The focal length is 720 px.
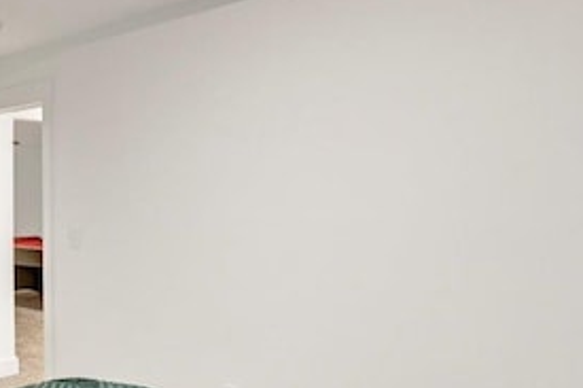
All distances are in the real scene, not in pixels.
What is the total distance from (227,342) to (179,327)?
0.34 m

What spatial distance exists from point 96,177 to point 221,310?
1188mm

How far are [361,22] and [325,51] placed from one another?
0.20 meters

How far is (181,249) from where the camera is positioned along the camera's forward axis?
368cm

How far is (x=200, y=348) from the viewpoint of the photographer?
360 centimetres

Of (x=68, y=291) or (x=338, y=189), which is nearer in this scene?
(x=338, y=189)

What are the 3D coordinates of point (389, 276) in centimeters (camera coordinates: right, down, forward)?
(38, 33, 297)

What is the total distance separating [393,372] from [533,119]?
1.11 meters

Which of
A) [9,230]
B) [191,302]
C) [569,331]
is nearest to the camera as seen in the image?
[569,331]

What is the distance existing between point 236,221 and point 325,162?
585 mm

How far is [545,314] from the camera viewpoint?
260cm

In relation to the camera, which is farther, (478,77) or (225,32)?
(225,32)

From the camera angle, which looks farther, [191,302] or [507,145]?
[191,302]

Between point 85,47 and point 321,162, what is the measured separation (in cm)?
184

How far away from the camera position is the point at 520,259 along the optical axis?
2.65 metres

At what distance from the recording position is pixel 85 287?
4135mm

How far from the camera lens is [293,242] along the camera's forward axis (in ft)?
10.7

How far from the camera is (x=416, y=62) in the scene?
2910 millimetres

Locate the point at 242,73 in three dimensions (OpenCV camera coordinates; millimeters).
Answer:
(-245, -585, 3470)

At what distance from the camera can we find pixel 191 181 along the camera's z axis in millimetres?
3655

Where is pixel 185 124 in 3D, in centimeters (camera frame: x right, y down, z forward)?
(-56, -36, 368)

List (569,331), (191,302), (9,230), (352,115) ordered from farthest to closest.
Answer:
(9,230)
(191,302)
(352,115)
(569,331)

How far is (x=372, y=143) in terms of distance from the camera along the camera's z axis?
302cm
